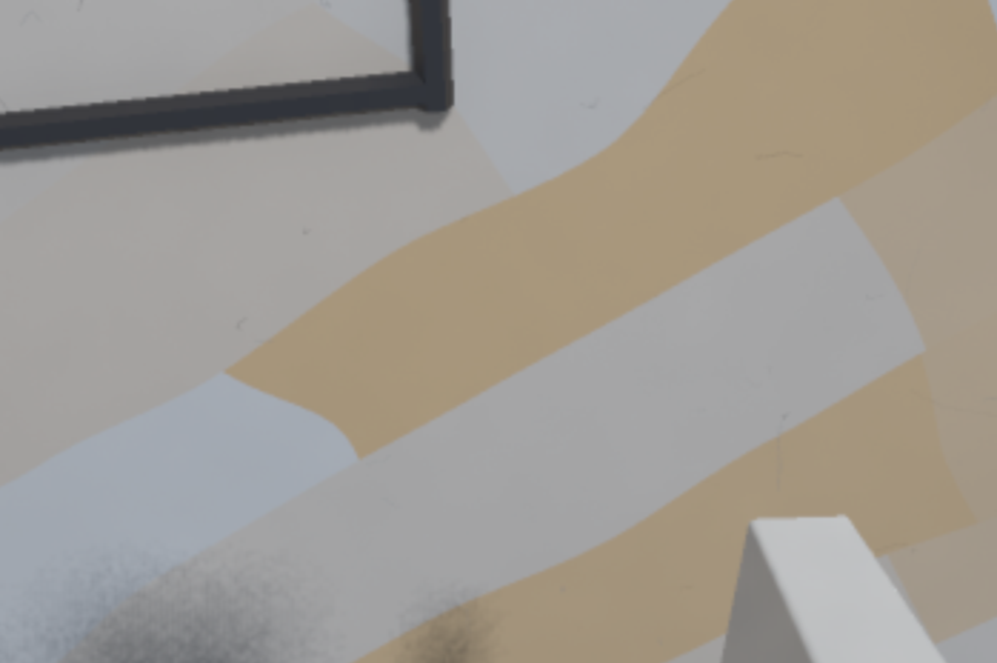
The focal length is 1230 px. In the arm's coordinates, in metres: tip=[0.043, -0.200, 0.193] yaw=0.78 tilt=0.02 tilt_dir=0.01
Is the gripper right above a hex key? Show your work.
Hex key: at (224, 104)
Going straight down, the gripper lands at: (269, 143)
Error right in the picture ~ -0.006 m
Error up in the picture ~ 0.008 m
Picture right, in the arm's axes = (cos(yaw), sin(yaw)) = (cos(0.78), sin(0.78)) = (0.711, 0.703)
Picture up, in the arm's axes = (-sin(yaw), cos(yaw)) = (-0.703, 0.711)
Move = error right * picture right + error up * picture up = -0.006 * (0.711, 0.703) + 0.008 * (-0.703, 0.711) = (-0.010, 0.001) m
New position = tip + move = (0.043, -0.200) + (-0.010, 0.001) = (0.033, -0.199) m
Distance to move = sqrt((-0.010)**2 + 0.001**2) = 0.010 m
Lined up (within 0.02 m)? 0.010 < 0.02, so yes
